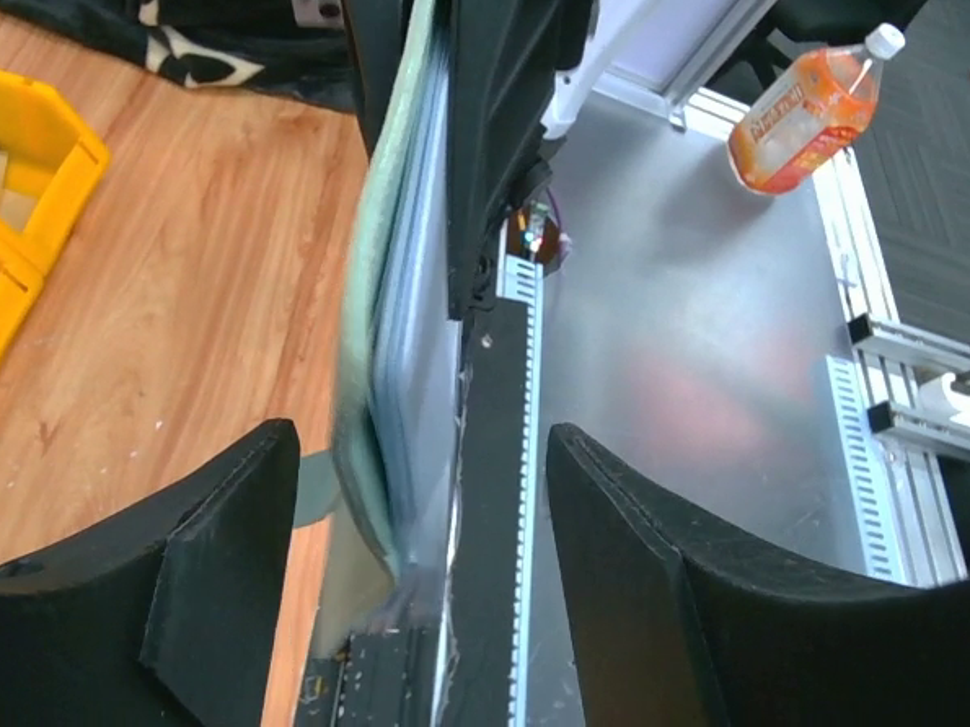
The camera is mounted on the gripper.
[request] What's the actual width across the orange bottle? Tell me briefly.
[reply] 10.3 centimeters
